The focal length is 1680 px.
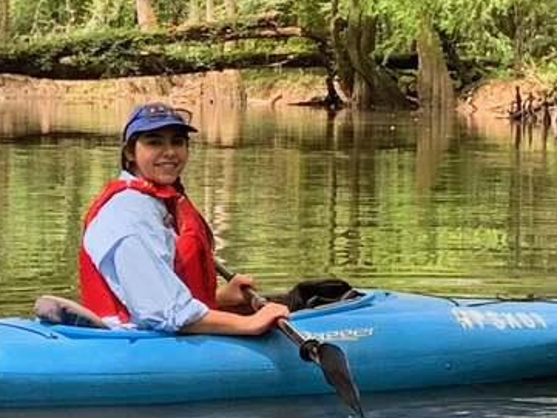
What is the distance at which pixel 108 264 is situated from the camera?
6264mm

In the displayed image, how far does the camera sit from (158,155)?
20.4 feet

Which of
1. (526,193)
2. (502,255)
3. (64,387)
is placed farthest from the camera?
(526,193)

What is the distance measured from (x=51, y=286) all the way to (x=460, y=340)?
9.56ft

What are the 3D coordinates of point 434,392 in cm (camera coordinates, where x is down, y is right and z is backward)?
(73, 62, -675)

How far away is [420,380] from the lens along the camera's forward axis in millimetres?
6755

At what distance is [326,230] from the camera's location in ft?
39.8

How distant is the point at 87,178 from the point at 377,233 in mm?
5931

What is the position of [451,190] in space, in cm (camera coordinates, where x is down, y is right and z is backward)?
(-17, 162, -1587)

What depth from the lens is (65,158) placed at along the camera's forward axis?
68.1ft

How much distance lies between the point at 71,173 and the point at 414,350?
37.8 feet

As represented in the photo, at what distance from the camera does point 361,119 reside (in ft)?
112

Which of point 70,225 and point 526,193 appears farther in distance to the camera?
point 526,193

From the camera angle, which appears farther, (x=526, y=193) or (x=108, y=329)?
(x=526, y=193)

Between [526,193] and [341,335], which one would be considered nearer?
[341,335]

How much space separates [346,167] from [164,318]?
511 inches

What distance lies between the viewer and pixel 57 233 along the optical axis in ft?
38.6

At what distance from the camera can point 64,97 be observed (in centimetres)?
5619

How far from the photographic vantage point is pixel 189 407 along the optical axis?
249 inches

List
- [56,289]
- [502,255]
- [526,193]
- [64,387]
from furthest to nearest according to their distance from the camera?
1. [526,193]
2. [502,255]
3. [56,289]
4. [64,387]

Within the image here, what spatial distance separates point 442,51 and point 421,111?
141 cm

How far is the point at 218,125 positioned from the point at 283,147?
8.58 m

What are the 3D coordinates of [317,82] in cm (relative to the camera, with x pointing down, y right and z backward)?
(-357, 108, -4766)
